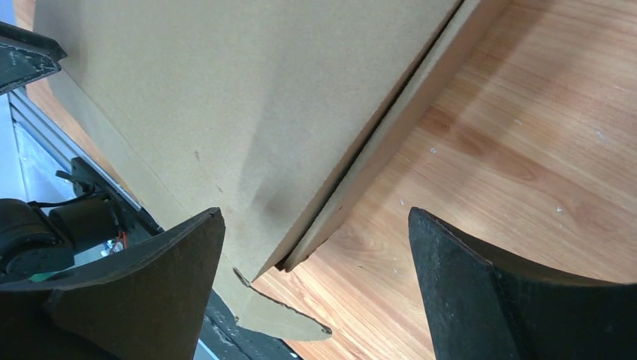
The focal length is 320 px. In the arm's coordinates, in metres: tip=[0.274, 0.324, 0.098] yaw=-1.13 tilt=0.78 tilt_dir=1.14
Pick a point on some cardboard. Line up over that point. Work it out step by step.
Cardboard: pixel (226, 95)
Spot straight below the gripper: (304, 215)
Offset right in the image ≈ -0.048 m
Offset up in the image ≈ 0.053 m
Image right, in the arm's axes = (cos(yaw), sin(yaw)) = (cos(-1.13), sin(-1.13)) = (0.427, -0.904)
Image up, in the arm's axes = (-sin(yaw), cos(yaw)) = (0.904, 0.427)
Move = offset right × image right + offset up × image up = -0.048 × (0.427, -0.904) + 0.053 × (0.904, 0.427) = (0.027, 0.066) m
Goal = tip + move = (0.274, 0.324) + (0.027, 0.066) = (0.301, 0.390) m
Distance to move = √(0.027² + 0.066²) = 0.071 m
Already lined up (within 0.02 m)? 0.071 ≥ 0.02, so no
